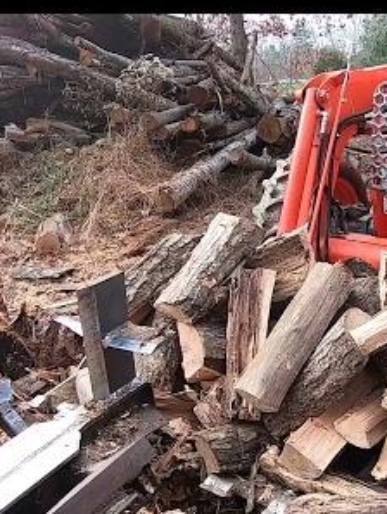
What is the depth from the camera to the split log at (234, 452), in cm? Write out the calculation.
Opposite edges: (193, 439), (267, 439)
Actual size across the view ≈ 32.6 cm
Apparent size = 267 - 193 = 74 px
Focal length ≈ 780 px
Depth = focal length * actual size / apparent size = 780 * 32.6 / 74 = 343.6 cm
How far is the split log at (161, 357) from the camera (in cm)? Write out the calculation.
Opposite edges: (158, 313), (157, 393)
Actual size across the view ≈ 37.9 cm
Apparent size = sqrt((158 - 157)^2 + (393 - 313)^2) = 80 px
Depth = focal length * actual size / apparent size = 780 * 37.9 / 80 = 369.5 cm
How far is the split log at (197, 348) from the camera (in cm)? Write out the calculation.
Opposite edges: (200, 323), (200, 382)
Actual size across the view ≈ 27.2 cm
Apparent size = 382 - 323 = 59 px
Depth = focal length * actual size / apparent size = 780 * 27.2 / 59 = 359.6 cm
